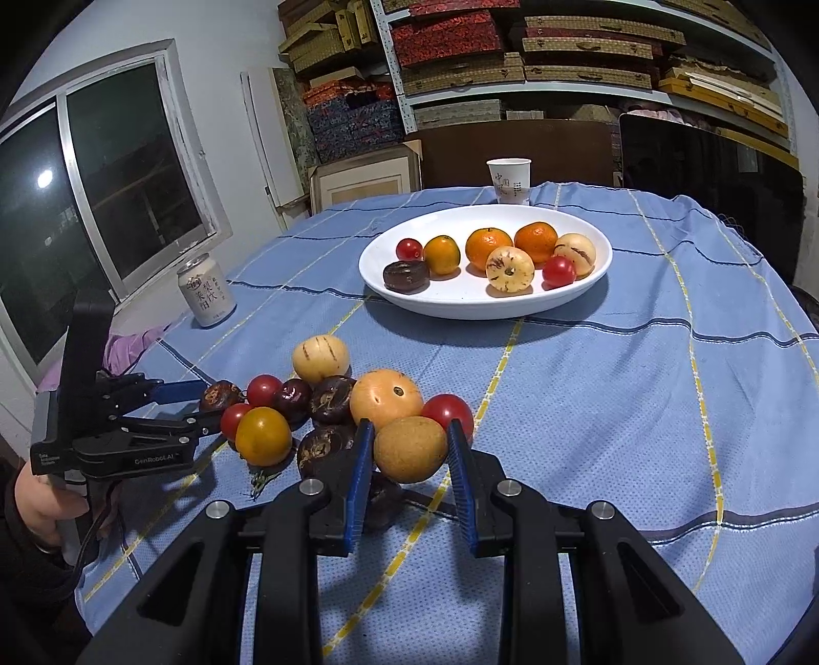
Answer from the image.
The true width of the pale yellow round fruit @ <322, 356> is 0.041 metres.
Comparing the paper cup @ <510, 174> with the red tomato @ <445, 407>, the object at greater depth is the paper cup.
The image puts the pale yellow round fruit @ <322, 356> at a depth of 0.208 metres.
